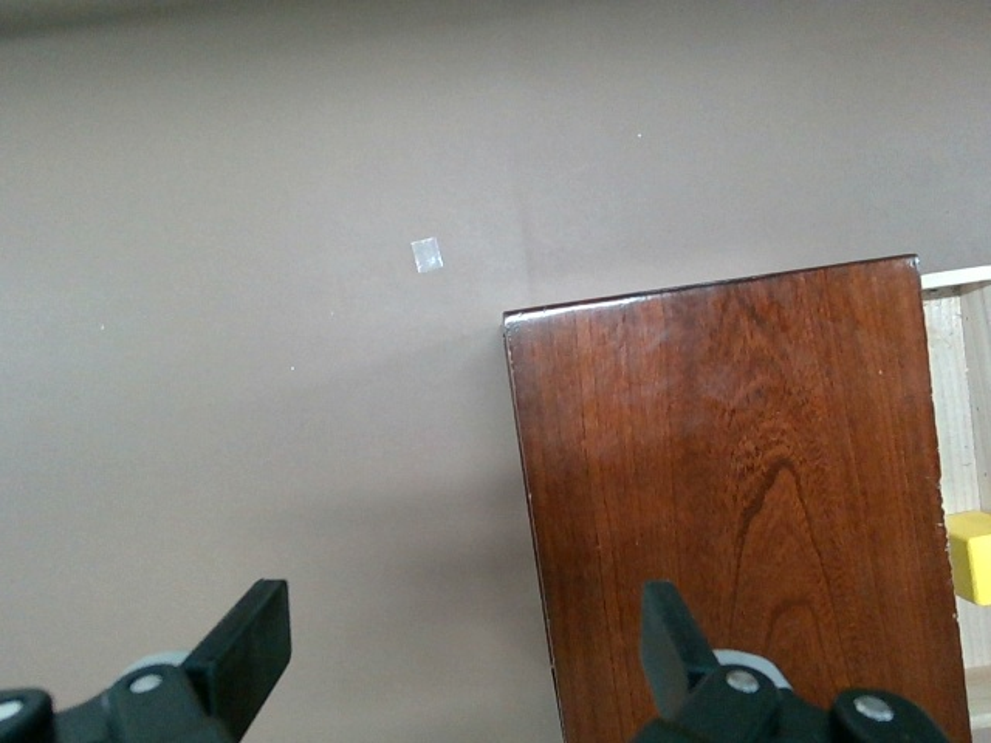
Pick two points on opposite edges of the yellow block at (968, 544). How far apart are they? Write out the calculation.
Real span ~ 6.4 cm
Endpoints: (968, 513), (968, 599)
Span in pixels = 599 - 513 = 86 px
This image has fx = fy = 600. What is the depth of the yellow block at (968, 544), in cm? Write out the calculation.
Distance from the camera = focal length * real span / span in pixels = 600 * 6.4 / 86 = 44.7 cm
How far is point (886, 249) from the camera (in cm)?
57.0
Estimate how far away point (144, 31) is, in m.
0.55
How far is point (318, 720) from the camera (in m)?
0.58
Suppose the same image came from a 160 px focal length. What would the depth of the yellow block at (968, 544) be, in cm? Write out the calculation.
Distance from the camera = focal length * real span / span in pixels = 160 * 6.4 / 86 = 11.9 cm
